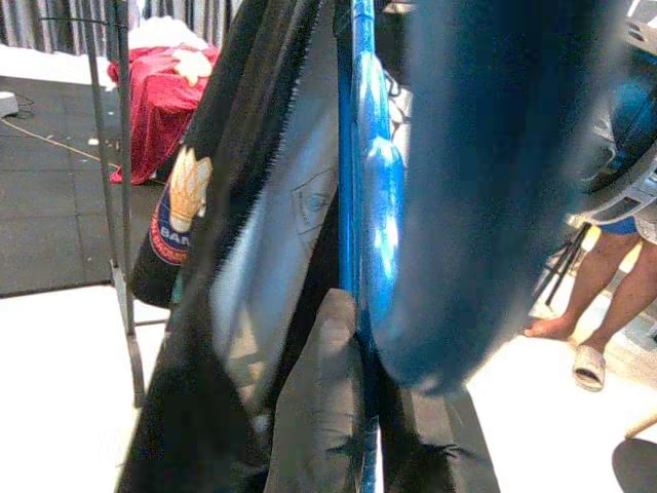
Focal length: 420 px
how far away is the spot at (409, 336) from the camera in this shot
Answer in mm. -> 67 mm.
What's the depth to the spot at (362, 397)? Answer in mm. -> 68 mm.
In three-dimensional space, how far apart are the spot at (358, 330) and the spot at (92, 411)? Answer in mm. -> 1014 mm.
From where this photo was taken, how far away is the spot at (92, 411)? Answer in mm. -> 881 mm.
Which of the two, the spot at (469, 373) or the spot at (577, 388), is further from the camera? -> The spot at (577, 388).
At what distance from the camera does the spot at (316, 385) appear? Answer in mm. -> 67 mm.
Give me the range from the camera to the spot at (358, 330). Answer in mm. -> 78 mm.
